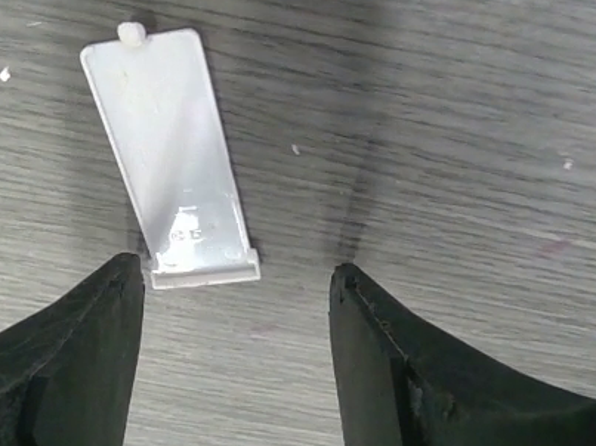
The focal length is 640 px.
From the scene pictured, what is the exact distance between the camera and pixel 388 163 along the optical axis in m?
0.137

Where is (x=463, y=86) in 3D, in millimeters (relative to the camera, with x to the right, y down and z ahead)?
(32, -27, 126)

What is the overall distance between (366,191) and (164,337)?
7.0 centimetres

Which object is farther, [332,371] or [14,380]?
[332,371]

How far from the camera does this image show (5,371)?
0.079 m

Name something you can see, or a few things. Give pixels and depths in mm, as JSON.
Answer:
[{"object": "table", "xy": [577, 67], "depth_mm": 124}]

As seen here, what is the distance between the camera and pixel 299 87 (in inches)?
4.96

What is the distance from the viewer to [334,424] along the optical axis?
0.637 ft

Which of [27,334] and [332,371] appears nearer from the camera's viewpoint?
[27,334]

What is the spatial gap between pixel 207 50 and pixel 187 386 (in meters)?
0.103

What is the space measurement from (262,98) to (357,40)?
22mm

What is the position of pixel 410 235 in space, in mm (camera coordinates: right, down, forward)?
(25, 3, 149)

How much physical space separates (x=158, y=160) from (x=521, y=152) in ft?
0.249

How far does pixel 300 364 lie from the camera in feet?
0.581

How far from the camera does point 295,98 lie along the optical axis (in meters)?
0.128

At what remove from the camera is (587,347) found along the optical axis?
0.172m

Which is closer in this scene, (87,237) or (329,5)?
(329,5)

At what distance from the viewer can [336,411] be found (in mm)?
190
